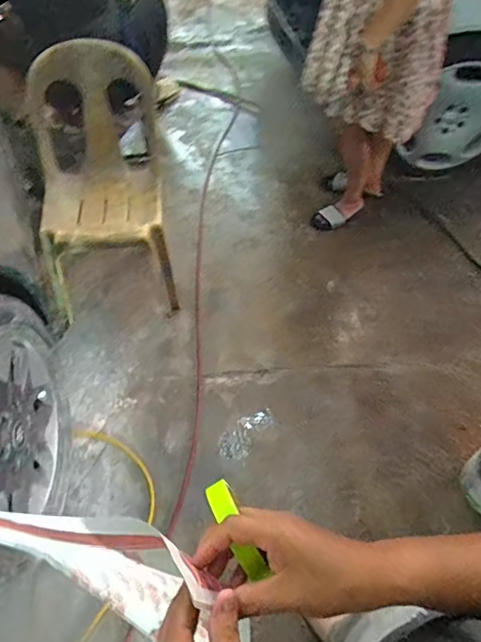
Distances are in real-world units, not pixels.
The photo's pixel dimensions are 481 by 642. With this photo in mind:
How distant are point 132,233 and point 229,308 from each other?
55.2 cm

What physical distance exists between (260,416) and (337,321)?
55.4 centimetres

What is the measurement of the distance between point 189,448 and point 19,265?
75.5 cm

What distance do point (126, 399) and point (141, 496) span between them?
1.109 feet

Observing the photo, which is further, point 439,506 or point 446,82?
point 446,82

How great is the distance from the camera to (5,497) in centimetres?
111.3

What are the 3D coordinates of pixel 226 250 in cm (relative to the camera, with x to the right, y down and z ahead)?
(-6.1, -29.8, 204.0)

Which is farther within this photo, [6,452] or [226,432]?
[226,432]

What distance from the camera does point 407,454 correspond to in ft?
5.088

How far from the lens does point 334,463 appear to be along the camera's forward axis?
155.6cm

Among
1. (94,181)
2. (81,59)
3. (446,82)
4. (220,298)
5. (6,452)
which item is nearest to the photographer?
(6,452)

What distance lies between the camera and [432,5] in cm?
159.3

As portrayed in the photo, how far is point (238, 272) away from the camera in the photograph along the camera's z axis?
6.560ft

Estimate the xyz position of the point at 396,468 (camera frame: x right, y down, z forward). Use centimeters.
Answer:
(50.3, 47.3, 154.1)

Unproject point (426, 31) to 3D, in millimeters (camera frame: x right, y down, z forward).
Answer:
(661, -1027, 1702)

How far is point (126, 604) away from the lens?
1.905 feet

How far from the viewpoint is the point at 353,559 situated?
382 mm

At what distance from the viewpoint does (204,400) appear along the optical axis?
1.646 m

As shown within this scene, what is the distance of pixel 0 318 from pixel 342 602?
1.052m

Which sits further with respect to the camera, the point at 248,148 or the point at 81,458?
the point at 248,148

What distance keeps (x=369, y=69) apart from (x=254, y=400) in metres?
1.234

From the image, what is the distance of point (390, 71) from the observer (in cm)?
174.8

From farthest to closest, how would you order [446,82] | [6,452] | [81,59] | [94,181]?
[446,82] → [94,181] → [81,59] → [6,452]
